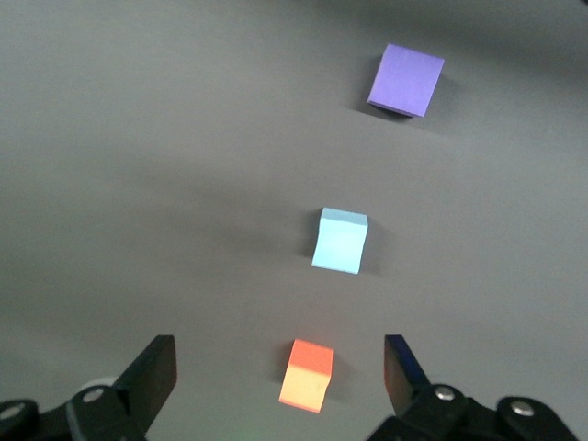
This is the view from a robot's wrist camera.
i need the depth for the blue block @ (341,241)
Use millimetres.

437mm.

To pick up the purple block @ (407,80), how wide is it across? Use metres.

0.065m.

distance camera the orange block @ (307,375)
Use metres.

0.482m.

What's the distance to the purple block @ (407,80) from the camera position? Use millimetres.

382mm.

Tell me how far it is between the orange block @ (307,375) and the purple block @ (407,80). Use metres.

0.390m.

